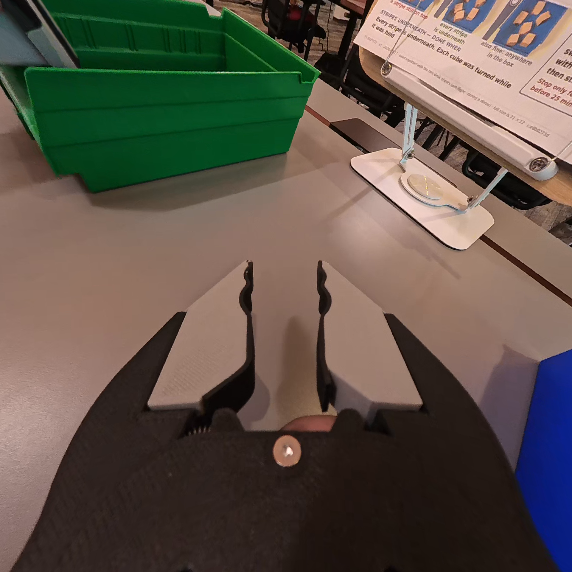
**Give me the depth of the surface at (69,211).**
about 22.1 centimetres

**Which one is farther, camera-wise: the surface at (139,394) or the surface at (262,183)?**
the surface at (262,183)

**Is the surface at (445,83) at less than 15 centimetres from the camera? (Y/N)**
N

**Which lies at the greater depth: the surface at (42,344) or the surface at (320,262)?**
the surface at (42,344)

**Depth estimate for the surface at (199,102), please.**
about 23.0 centimetres

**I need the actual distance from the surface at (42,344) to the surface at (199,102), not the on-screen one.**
about 23.9 centimetres

